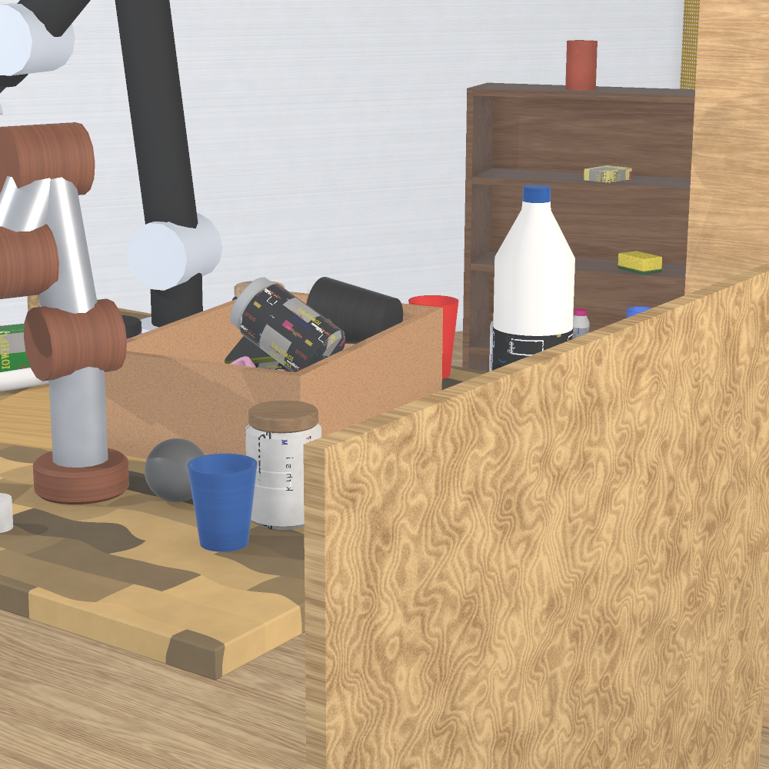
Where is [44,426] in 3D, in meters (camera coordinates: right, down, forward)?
(-0.410, 0.051, 1.988)

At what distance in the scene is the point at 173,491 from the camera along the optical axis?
5.563 feet

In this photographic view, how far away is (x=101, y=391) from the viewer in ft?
5.648

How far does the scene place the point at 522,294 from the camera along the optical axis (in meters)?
1.774

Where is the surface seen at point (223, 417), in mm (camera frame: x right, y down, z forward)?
(-177, 36, 1806)

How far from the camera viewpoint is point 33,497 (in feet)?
5.705

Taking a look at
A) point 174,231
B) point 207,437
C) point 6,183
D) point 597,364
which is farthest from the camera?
point 174,231

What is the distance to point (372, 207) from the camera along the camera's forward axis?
5.842 m

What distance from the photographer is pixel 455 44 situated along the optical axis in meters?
5.830

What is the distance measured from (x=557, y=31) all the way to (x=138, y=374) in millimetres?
4437

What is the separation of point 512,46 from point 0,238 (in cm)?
448.9

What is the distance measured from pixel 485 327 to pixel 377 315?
2.162 meters

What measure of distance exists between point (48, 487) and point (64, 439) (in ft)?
0.174

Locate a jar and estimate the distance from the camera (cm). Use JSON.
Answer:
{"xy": [284, 325], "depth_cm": 186.3}

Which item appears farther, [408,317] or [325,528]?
[408,317]

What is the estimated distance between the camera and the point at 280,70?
557.2 cm

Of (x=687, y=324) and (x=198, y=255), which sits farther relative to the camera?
(x=198, y=255)

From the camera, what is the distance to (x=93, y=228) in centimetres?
542.3
